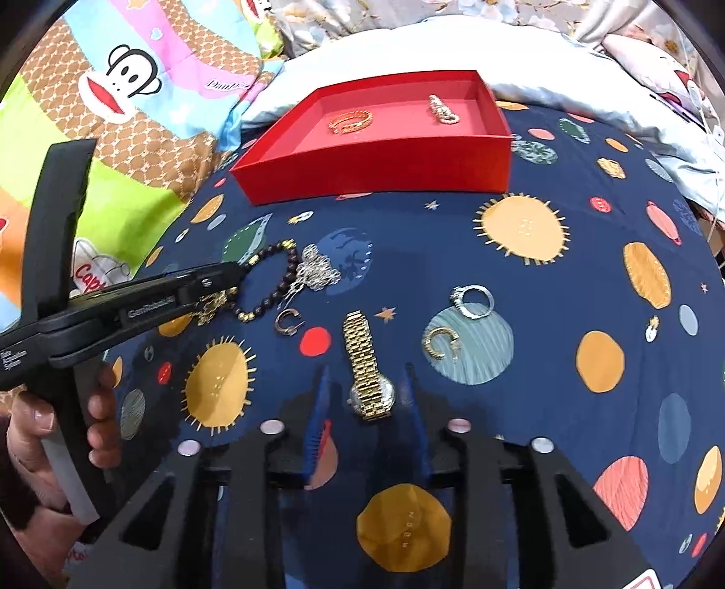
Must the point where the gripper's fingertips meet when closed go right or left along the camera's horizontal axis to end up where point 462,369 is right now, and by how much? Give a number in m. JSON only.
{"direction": "right", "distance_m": 0.049}

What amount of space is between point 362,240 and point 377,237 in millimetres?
10

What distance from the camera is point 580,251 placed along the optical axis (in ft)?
0.479

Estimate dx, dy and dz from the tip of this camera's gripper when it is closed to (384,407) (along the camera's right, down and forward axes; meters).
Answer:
(0.009, 0.011, -0.003)

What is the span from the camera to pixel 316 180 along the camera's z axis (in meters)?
0.219

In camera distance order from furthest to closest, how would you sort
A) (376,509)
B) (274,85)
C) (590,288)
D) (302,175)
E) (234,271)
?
(274,85), (302,175), (234,271), (590,288), (376,509)

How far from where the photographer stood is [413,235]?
0.186m

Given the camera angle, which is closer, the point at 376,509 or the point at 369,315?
the point at 376,509

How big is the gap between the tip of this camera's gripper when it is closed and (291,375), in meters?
0.051

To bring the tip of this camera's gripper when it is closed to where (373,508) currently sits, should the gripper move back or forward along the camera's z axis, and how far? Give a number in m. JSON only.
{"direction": "back", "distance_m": 0.021}

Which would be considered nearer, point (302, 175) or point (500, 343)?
point (500, 343)

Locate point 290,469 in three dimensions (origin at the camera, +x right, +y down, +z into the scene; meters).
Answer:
(-0.019, 0.043, 0.063)

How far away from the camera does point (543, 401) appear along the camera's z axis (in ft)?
0.370

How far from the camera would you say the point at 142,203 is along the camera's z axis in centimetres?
29.1

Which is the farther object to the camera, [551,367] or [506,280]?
[506,280]

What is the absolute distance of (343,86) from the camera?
32.1cm

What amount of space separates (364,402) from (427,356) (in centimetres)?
4.1

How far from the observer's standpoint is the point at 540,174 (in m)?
0.190

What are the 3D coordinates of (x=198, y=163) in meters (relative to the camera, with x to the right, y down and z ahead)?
(-0.274, -0.235, 0.363)

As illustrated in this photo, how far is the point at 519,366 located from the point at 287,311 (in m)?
0.143

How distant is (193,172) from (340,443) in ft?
1.492

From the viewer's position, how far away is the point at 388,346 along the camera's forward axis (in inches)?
5.96

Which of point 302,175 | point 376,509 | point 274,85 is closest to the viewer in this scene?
point 376,509

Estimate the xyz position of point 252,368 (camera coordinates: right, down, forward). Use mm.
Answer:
(-70, 40, 165)

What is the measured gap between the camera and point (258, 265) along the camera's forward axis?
211 millimetres

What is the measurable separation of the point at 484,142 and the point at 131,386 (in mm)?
352

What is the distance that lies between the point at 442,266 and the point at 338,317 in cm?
7.1
